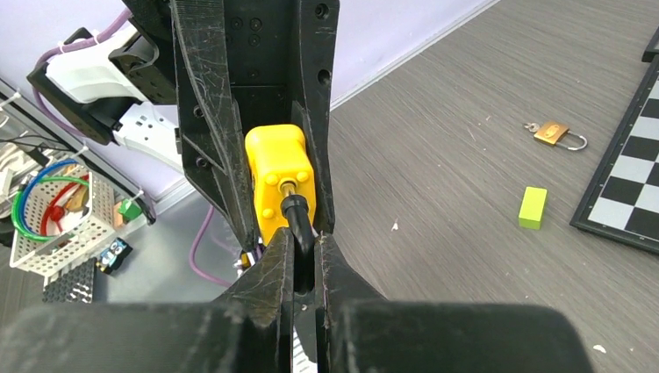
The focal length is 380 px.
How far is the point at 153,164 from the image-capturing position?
2.514ft

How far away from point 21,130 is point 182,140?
0.593 metres

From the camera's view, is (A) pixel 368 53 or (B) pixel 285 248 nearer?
(B) pixel 285 248

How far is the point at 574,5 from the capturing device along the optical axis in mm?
715

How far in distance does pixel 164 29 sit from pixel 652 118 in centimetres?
59.9

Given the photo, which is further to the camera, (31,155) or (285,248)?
(31,155)

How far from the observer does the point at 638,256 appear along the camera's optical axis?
44.3cm

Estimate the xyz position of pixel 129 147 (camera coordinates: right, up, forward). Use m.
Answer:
(-0.273, 0.054, 0.505)

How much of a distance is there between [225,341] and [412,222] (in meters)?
0.561

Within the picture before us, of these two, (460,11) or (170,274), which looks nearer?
(170,274)

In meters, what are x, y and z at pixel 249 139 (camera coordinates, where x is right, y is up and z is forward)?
(-0.036, 0.021, 0.170)

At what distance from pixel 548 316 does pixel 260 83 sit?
0.195 m

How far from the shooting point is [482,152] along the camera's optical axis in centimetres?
60.3

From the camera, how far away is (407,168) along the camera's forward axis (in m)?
0.638

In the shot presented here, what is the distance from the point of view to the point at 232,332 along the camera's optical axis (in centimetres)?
3.3

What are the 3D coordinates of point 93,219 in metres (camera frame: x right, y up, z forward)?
(-0.499, -0.070, 0.775)

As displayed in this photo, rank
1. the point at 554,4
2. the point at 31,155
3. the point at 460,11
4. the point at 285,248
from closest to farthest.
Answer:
the point at 285,248 < the point at 554,4 < the point at 460,11 < the point at 31,155

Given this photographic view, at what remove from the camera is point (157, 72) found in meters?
0.291

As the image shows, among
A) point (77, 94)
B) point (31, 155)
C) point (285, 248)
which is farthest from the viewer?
point (31, 155)

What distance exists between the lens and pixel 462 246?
20.74 inches

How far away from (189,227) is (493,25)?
72.2cm

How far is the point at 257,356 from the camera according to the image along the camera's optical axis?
44 millimetres

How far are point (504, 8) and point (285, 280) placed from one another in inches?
34.27
